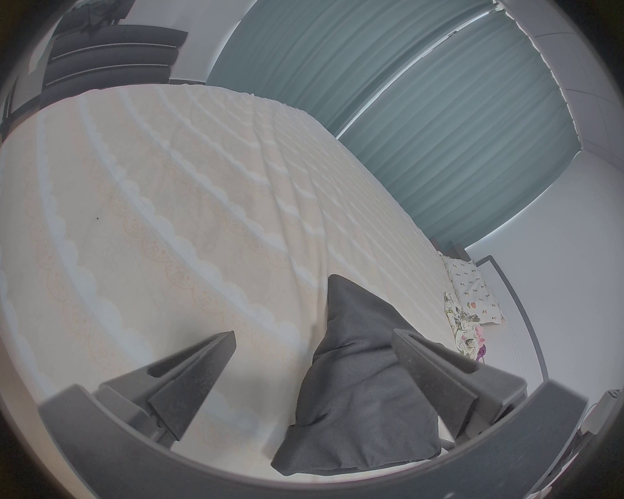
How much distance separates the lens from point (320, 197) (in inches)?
13.23

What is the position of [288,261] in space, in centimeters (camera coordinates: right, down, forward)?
(-2.6, 1.3, 18.7)

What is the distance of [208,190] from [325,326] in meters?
0.196

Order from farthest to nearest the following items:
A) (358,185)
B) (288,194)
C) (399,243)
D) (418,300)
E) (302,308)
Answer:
(358,185) → (399,243) → (418,300) → (288,194) → (302,308)

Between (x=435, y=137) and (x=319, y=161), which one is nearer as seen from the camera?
(x=319, y=161)

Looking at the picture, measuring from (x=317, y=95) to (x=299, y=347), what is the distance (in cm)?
171.0

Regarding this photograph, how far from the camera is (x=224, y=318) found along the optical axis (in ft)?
0.377

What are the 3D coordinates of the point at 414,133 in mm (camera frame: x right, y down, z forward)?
(853, -969, 1122)

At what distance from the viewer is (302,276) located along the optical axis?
0.192 m

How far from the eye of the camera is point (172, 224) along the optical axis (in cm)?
12.2

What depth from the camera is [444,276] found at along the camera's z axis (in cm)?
96.9

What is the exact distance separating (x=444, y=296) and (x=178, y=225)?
0.969 m

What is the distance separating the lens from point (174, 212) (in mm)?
128

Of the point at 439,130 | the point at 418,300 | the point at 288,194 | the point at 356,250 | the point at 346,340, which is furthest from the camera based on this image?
the point at 439,130

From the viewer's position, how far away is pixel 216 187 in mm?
177

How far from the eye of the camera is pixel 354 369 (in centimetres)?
12.2

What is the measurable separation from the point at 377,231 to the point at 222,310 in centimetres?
44.2

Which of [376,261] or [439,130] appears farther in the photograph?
[439,130]

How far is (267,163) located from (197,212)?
176 mm

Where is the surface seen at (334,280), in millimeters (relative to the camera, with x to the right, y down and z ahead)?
(28, 38, 207)

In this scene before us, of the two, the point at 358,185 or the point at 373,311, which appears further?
the point at 358,185

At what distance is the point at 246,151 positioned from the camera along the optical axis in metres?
0.253

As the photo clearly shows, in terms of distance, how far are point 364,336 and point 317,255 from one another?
118 millimetres
